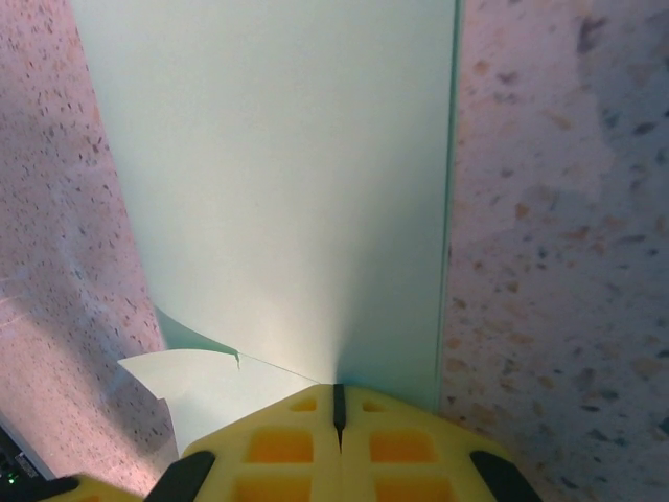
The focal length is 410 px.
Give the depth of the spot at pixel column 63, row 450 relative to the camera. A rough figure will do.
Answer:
Approx. 31 cm.
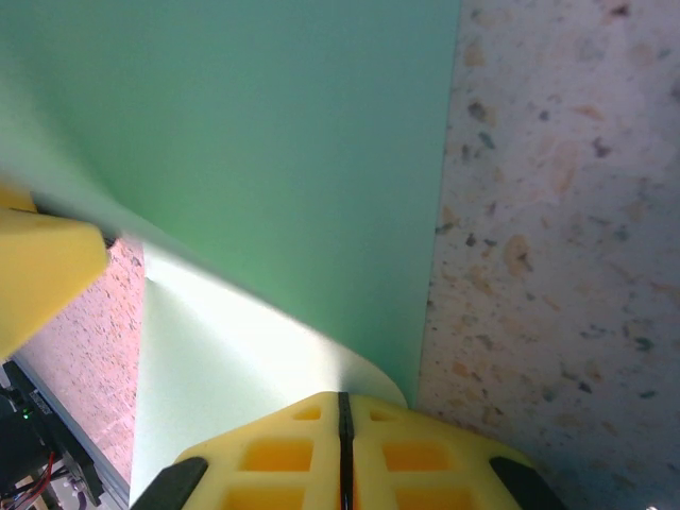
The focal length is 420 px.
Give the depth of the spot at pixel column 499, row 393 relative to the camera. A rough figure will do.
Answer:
Approx. 7 cm.
